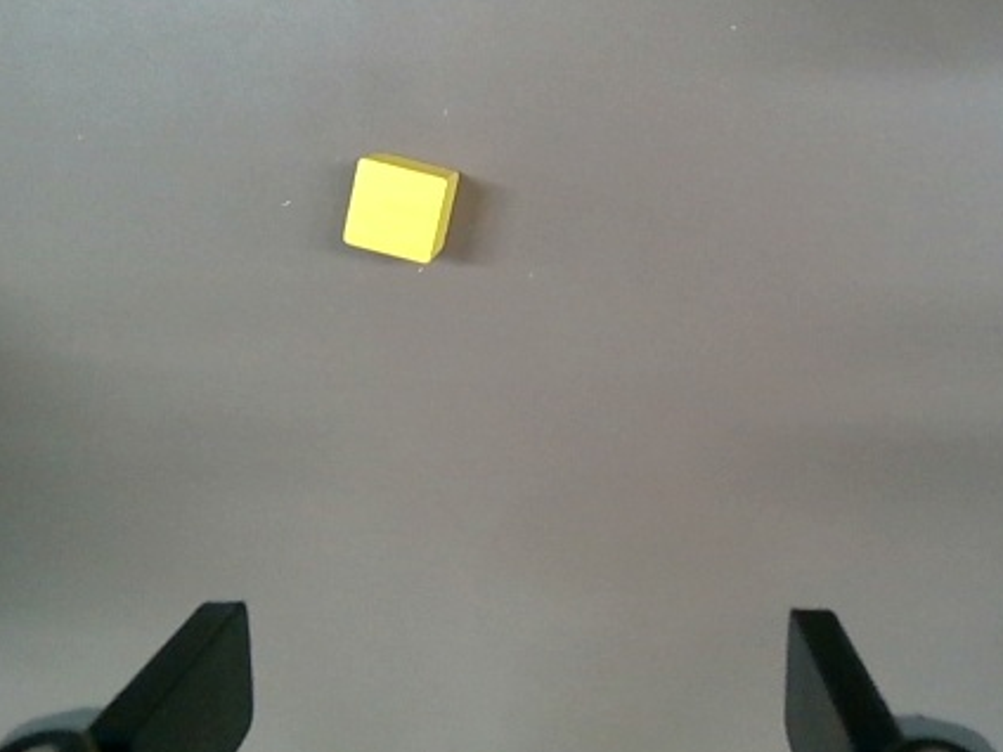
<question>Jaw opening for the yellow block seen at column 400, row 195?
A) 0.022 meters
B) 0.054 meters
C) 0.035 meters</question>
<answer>B</answer>
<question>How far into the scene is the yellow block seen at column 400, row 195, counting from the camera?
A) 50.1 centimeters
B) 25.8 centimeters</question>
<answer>A</answer>
